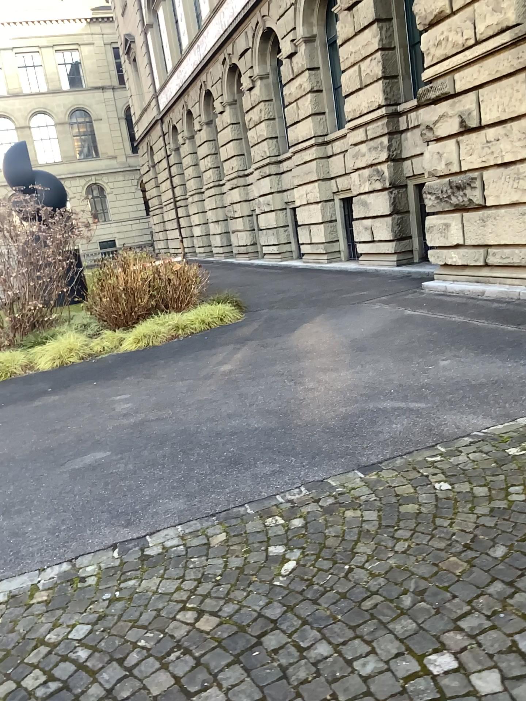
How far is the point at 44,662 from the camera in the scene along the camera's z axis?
7.56 feet

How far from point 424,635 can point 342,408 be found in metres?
2.56

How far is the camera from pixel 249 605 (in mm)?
2441

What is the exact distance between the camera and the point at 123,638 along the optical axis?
237cm

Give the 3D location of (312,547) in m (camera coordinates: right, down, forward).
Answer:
(0.24, 0.97, 2.78)

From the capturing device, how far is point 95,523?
134 inches

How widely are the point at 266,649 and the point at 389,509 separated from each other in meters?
1.07

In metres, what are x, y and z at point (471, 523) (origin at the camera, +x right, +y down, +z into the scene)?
(0.98, 0.84, 2.75)

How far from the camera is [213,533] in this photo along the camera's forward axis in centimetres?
306

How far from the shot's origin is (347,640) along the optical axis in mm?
2146

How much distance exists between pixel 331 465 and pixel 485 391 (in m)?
1.51

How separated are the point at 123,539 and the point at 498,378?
3.10 metres

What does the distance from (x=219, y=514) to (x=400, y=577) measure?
1.16m

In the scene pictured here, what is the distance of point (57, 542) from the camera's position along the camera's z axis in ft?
10.7

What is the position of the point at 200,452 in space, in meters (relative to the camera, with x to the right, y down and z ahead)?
(-0.44, 0.79, 4.23)

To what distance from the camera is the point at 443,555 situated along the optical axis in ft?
8.32

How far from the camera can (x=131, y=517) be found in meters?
3.40
